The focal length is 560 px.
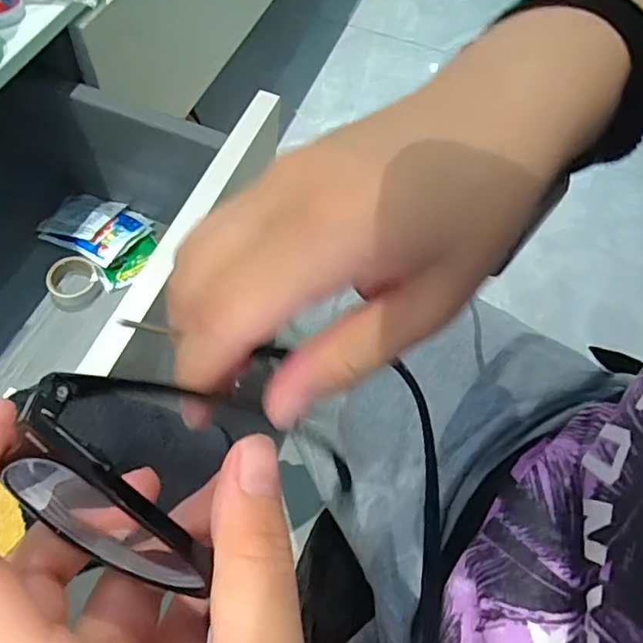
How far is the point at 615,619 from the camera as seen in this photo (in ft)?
0.580

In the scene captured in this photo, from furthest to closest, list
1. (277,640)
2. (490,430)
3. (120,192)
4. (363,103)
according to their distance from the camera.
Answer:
(363,103) → (120,192) → (490,430) → (277,640)

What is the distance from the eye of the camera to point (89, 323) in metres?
0.520

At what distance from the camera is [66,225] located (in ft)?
1.770

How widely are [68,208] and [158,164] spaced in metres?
0.132

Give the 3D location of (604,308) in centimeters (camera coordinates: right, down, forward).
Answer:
(43.9, -2.4, 91.4)

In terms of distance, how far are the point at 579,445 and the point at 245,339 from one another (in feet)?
0.629

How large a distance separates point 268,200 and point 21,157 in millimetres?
457

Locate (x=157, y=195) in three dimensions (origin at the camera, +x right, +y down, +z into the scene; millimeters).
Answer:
(-166, -128, 544)

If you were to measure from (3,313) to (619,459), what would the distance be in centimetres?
54.5

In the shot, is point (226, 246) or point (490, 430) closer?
point (226, 246)

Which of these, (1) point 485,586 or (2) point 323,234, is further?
(1) point 485,586

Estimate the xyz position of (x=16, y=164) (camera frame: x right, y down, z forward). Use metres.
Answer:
(-0.290, -0.149, 0.499)

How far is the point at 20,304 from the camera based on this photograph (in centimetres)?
54.9

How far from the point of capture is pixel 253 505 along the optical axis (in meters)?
0.133

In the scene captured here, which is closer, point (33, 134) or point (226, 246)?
point (226, 246)

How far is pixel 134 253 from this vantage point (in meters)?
0.547

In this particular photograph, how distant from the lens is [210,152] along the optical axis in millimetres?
462

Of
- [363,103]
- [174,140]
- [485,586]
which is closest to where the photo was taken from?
[485,586]

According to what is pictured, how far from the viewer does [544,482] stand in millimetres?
266

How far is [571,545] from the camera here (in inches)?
9.73

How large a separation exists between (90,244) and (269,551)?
474 millimetres

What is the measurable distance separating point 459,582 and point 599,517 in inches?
3.36
